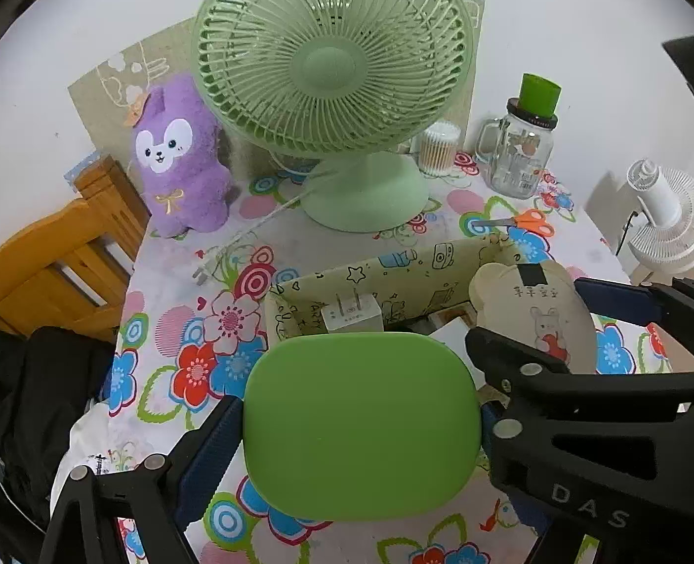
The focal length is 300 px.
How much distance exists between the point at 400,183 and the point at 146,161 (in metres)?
0.339

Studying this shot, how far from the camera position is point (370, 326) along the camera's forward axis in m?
0.208

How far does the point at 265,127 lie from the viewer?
0.220 metres

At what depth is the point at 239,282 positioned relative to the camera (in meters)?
0.335

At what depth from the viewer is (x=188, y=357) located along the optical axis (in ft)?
0.935

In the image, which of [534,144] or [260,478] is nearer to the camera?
[260,478]

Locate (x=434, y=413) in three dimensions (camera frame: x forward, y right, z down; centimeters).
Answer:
(9.8, 3.2, 4.7)

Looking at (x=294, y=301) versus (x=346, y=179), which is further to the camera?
(x=346, y=179)

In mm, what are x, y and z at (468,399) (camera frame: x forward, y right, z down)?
(100, 45, 43)

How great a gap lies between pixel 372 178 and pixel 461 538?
1.342ft

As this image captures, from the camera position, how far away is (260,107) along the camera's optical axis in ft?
0.657

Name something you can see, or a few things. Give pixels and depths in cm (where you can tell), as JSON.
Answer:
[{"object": "wooden chair", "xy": [51, 267]}, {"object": "green rounded case", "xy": [362, 425], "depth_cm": 9.8}, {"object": "patterned fabric box", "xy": [406, 267], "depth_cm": 21.5}]

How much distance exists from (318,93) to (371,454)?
21.9cm

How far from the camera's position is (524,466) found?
54mm

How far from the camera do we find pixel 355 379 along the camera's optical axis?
105mm

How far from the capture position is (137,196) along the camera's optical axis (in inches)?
16.07

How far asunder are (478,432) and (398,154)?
16.38 inches

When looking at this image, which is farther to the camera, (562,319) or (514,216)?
(514,216)
